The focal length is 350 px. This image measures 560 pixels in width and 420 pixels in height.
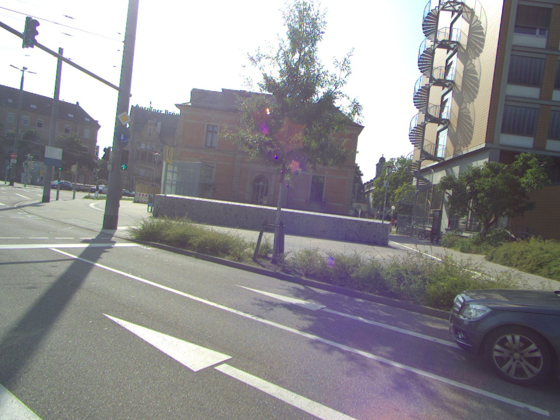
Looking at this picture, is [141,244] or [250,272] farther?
[141,244]

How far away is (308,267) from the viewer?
8.56m

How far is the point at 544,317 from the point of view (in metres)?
3.59

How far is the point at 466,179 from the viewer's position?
23.8m

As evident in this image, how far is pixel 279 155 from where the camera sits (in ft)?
28.4

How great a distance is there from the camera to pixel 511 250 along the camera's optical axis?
1617 centimetres

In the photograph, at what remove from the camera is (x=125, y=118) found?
46.6 ft

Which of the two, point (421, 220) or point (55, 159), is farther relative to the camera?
point (421, 220)

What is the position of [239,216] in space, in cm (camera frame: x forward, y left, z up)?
(2079, 239, -40)

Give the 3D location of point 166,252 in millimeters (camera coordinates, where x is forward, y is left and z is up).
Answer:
(10432, 3350, -1208)

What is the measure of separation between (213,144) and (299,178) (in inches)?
1416

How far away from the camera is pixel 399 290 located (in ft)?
22.8

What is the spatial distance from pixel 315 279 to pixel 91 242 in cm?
692

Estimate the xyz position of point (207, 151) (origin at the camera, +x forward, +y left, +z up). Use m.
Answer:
(38.86, 7.98, 6.20)

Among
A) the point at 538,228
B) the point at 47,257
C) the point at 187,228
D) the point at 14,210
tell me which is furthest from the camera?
the point at 538,228

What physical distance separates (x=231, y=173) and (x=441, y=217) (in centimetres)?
2226

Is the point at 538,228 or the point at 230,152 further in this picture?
the point at 230,152

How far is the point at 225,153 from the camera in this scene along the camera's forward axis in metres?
38.7

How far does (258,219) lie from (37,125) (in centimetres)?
8534

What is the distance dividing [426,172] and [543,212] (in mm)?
15595

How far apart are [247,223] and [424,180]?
66.5 feet

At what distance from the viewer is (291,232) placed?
20.1 meters

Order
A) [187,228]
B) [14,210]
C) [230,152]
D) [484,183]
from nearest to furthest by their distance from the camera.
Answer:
[187,228], [14,210], [484,183], [230,152]
